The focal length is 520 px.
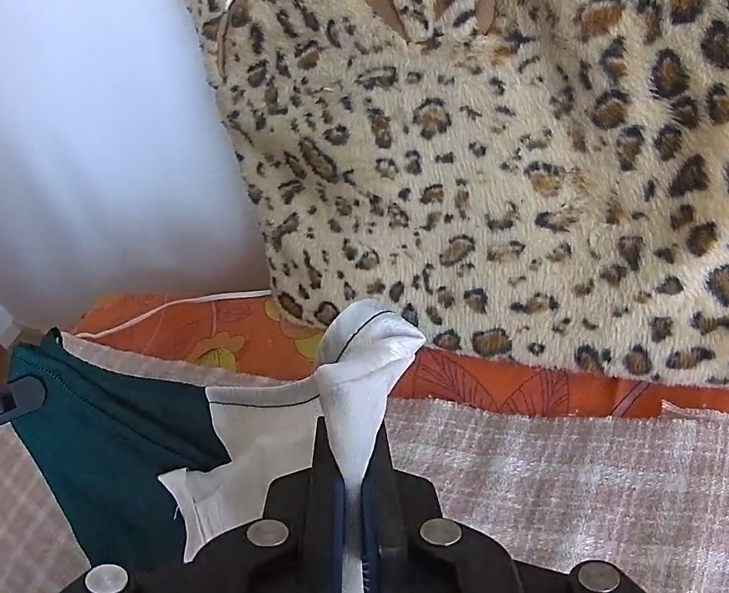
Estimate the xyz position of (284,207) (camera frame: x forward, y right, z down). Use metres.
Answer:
(0.358, -0.056, -0.063)

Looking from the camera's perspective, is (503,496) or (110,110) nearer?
(503,496)

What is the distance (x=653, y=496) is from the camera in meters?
0.209

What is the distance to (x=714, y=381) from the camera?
0.230m

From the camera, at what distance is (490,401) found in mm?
295

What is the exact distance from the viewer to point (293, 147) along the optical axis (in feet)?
1.050

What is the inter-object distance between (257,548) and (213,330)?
397mm

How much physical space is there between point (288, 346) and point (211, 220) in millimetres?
225

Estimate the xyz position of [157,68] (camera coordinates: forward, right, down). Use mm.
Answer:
(411, -187, -209)

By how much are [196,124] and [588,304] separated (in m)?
0.373

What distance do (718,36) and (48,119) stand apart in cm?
67.7

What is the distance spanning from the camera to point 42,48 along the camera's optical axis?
44.5 centimetres

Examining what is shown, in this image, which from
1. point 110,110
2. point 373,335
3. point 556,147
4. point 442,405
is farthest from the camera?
point 110,110

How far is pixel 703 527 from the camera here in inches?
7.23

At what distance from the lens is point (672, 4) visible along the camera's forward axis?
163mm

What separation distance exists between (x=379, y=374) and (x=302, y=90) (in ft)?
0.767

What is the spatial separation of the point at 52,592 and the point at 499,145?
426mm

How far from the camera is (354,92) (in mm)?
286

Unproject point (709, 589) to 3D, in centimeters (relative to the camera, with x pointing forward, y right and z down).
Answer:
(16.2, 15.4, 12.8)

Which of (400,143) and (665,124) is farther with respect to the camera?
(400,143)

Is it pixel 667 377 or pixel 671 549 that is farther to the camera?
pixel 667 377

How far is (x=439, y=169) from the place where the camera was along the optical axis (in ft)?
0.919

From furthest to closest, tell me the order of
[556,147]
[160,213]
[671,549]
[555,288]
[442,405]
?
[160,213] > [442,405] > [555,288] > [556,147] > [671,549]
